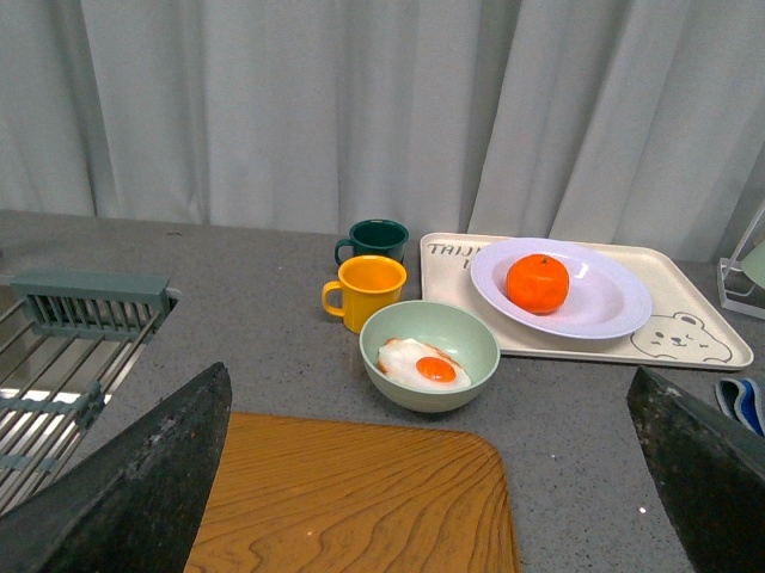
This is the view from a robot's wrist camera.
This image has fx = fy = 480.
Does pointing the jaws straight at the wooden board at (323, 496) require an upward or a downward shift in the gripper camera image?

Down

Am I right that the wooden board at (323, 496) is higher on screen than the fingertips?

No

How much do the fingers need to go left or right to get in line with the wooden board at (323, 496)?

Left 54 mm

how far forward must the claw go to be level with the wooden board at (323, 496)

157 mm

